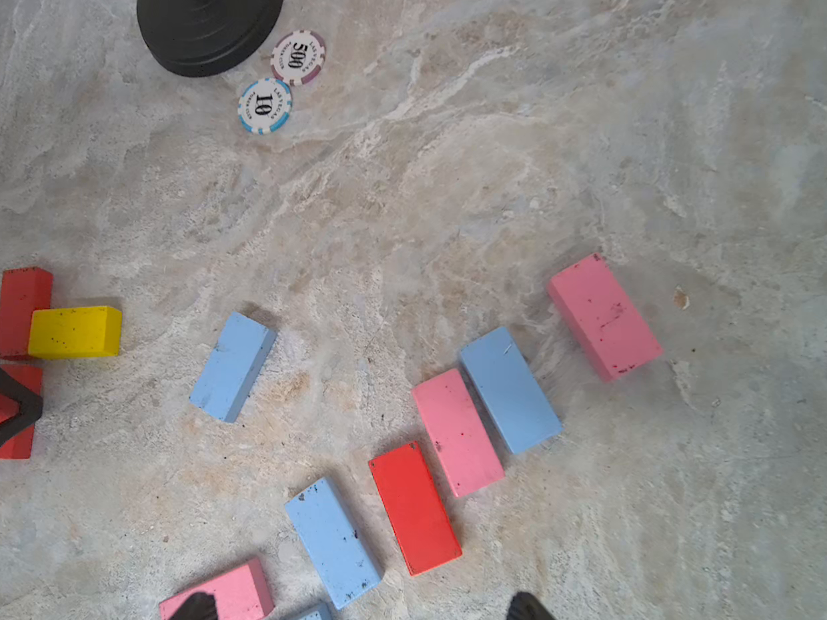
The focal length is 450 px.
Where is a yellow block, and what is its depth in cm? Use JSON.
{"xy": [71, 330], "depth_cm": 30.7}
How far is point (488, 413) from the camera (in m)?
0.255
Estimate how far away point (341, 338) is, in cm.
28.2
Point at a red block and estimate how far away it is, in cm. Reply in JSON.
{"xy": [404, 483], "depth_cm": 24.6}
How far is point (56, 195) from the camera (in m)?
0.350
